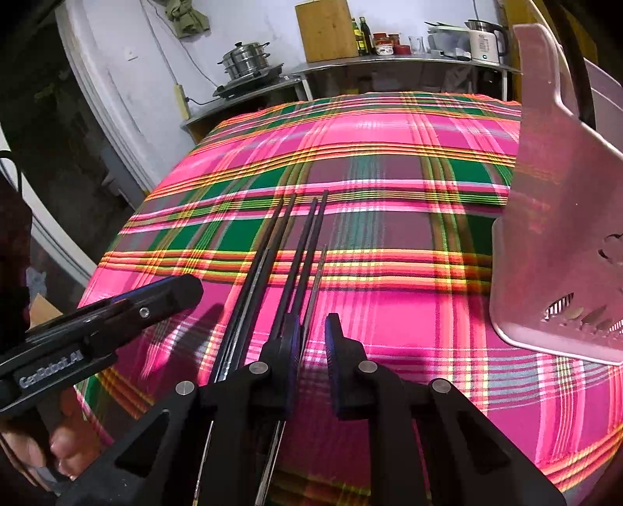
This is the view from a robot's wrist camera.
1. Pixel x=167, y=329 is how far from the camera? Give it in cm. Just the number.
15.8
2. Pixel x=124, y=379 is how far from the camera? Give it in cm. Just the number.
13.8
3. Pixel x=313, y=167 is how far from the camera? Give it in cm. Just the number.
22.5
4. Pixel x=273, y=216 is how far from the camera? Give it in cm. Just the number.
20.0
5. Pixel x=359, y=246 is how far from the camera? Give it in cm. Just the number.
15.4
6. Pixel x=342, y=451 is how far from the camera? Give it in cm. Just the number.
8.4
